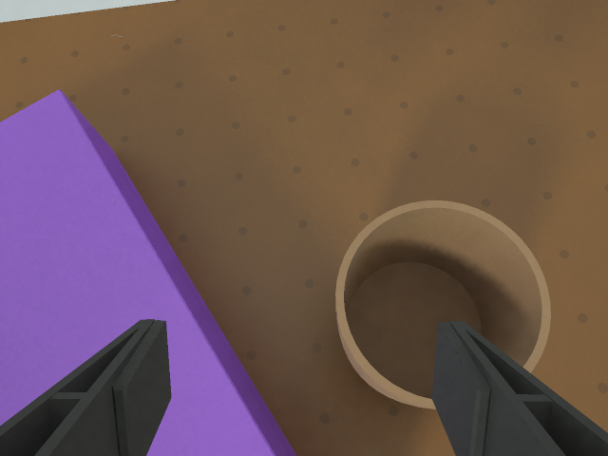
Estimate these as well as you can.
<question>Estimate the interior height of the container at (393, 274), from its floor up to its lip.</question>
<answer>57 mm</answer>
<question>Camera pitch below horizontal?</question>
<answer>70 degrees</answer>
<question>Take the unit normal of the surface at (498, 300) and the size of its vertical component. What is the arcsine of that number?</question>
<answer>3 degrees</answer>
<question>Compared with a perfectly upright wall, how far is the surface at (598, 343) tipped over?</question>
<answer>90 degrees</answer>
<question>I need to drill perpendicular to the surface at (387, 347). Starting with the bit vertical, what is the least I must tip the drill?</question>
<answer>0 degrees</answer>
